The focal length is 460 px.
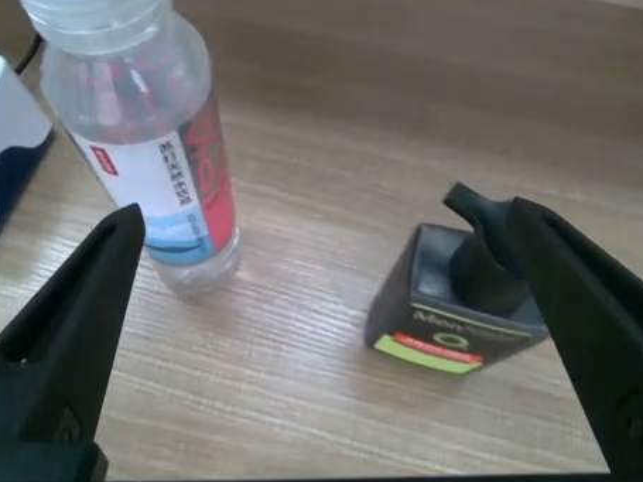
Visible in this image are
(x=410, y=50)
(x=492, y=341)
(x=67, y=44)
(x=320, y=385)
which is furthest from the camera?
(x=410, y=50)

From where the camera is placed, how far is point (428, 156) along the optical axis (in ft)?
1.117

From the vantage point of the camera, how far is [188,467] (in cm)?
24.2

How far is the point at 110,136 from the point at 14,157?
0.621ft

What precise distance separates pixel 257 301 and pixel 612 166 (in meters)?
0.278

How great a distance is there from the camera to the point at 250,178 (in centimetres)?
31.6

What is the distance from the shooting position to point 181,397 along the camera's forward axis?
0.255 meters

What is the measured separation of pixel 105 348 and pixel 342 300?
0.686ft

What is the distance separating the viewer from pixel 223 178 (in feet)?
0.666

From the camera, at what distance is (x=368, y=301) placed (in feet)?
0.954

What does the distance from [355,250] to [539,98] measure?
0.202 meters

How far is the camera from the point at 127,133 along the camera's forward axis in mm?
142

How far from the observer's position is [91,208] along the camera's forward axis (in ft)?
0.973

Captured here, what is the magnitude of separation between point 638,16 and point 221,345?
45.1cm

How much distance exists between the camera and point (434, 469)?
0.253 m

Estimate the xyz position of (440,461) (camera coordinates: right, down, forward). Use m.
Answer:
(0.064, 0.120, 0.257)

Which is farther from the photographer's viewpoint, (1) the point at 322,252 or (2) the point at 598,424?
(1) the point at 322,252

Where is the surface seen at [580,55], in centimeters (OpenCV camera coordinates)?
(21.3, -15.4, 39.8)

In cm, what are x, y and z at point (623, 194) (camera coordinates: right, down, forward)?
(21.6, -3.3, 34.6)

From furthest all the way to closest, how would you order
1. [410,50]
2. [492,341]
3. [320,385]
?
1. [410,50]
2. [320,385]
3. [492,341]

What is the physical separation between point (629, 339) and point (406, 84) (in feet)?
1.039

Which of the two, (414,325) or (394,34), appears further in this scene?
(394,34)

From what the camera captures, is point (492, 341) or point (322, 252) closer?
point (492, 341)
